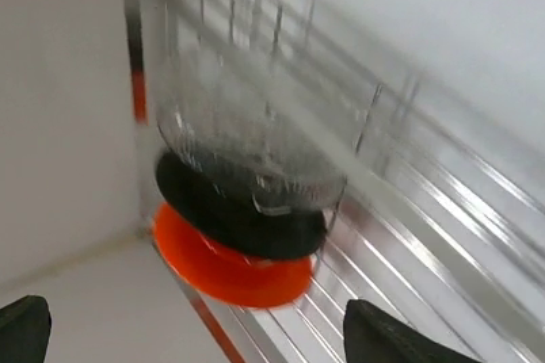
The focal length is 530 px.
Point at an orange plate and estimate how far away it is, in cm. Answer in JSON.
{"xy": [254, 285], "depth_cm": 43.6}
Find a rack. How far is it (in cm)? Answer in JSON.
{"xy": [441, 239], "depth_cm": 35.2}
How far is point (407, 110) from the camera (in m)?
0.349
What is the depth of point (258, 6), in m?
0.445
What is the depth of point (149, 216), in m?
0.846
